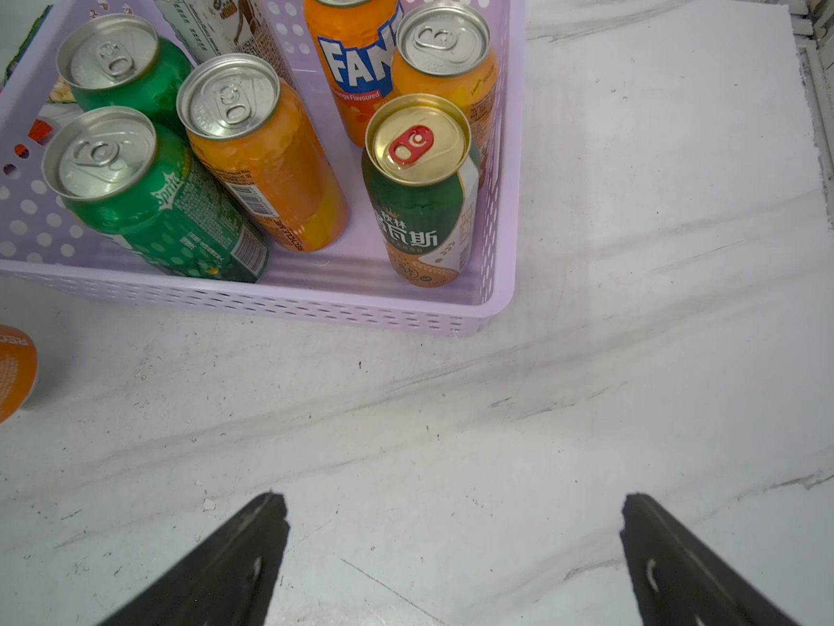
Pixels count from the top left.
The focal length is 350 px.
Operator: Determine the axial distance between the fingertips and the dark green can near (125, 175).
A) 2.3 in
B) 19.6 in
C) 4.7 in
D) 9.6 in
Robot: C
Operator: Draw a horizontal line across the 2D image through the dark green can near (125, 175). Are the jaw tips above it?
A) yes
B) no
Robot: B
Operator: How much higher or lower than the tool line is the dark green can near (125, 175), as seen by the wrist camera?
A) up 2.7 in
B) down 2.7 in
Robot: A
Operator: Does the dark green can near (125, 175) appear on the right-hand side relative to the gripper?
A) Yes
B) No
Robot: B
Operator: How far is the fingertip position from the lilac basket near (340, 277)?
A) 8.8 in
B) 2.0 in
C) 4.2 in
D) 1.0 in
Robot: A
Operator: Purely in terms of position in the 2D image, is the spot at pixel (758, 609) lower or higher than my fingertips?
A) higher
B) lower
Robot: B
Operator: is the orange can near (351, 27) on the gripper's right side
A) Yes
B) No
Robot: B
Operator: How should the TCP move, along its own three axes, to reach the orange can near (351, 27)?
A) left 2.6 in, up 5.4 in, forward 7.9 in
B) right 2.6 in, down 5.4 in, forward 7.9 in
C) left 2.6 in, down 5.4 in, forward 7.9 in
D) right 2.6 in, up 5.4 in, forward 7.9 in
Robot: A
